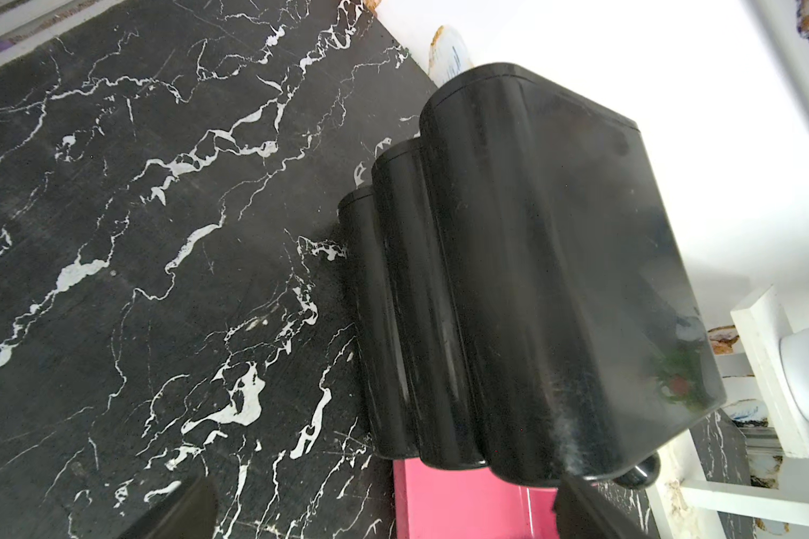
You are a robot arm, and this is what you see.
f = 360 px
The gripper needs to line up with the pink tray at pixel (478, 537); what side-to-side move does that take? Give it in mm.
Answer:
80 millimeters to the right.
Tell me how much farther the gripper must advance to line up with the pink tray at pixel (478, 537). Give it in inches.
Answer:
About 5.1 inches.
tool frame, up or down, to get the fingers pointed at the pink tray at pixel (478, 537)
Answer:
Down.
